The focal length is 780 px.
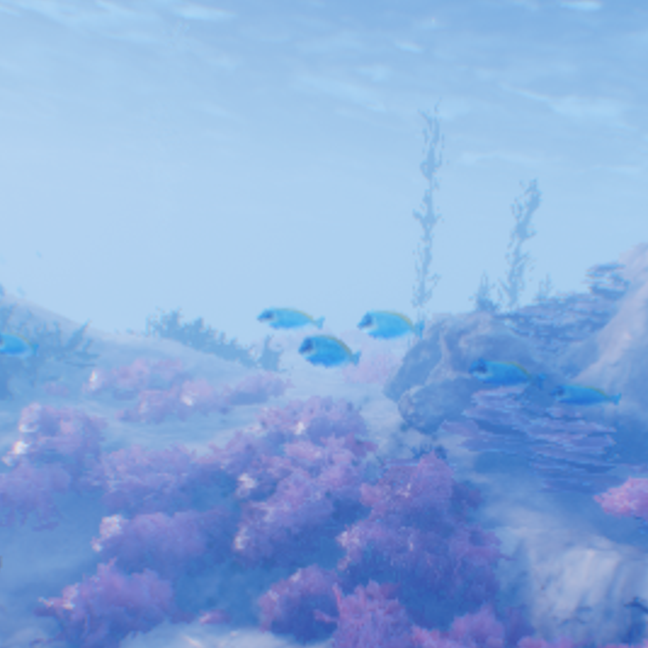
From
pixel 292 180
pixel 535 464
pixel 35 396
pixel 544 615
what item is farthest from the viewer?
pixel 292 180

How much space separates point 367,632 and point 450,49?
24.3 metres

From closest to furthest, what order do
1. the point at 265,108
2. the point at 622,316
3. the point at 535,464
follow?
the point at 535,464, the point at 622,316, the point at 265,108

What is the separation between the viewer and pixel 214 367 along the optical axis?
63.0ft

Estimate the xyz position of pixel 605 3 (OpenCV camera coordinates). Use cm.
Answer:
(790, -856, 2307)

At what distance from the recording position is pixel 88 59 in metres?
36.3

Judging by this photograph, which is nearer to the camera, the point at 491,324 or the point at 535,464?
the point at 535,464

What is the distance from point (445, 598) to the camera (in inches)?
381

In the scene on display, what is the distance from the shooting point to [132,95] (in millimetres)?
42064

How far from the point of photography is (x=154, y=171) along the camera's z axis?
224 ft

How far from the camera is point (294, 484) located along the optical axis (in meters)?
11.4

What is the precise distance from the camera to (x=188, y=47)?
32628mm

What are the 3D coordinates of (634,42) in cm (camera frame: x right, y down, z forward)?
(976, -843, 2558)

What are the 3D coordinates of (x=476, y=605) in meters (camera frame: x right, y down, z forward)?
(1.93, 3.55, 9.15)

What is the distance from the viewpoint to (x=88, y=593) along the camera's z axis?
31.9 ft

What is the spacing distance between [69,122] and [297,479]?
44.7 meters

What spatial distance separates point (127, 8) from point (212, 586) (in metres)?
23.6

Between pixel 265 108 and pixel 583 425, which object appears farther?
pixel 265 108

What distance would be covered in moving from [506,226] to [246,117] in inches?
1593

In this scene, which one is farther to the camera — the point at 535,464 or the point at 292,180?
the point at 292,180

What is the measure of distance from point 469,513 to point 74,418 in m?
7.12

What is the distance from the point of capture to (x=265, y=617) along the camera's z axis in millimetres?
9773

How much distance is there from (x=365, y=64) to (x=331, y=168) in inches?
971
